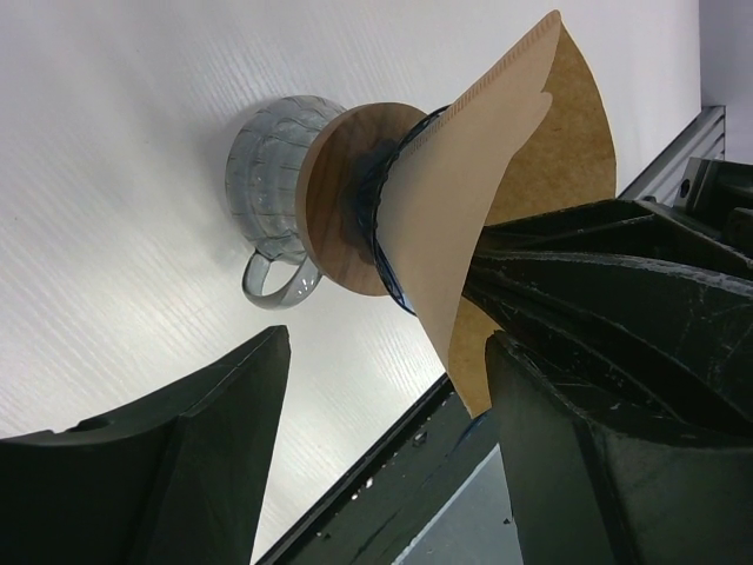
Left or right: where is the grey translucent handled cup at (267, 152) relative to the jaws?
a: right b: left
Answer: b
How much farther forward along the approach axis is the grey translucent handled cup at (267, 152) than the fingertips?
a: 303 mm b: 208 mm c: 142 mm
Answer: c
